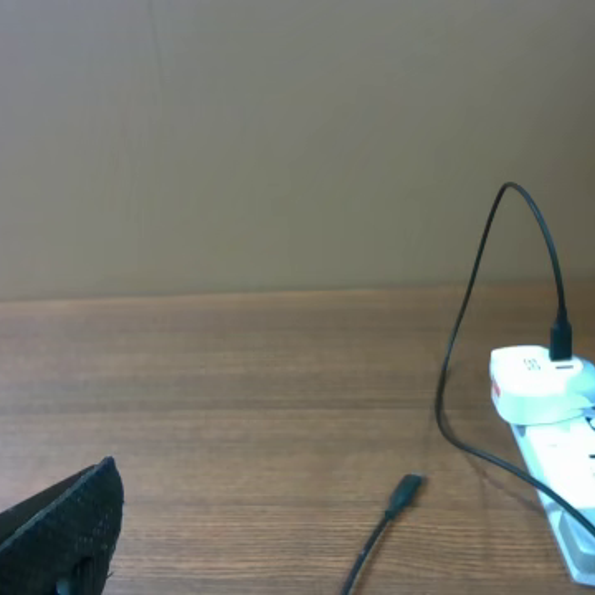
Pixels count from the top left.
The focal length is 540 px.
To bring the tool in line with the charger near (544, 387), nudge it right.
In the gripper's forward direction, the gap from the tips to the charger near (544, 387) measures 21.7 cm.
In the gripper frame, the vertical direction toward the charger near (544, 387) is down.
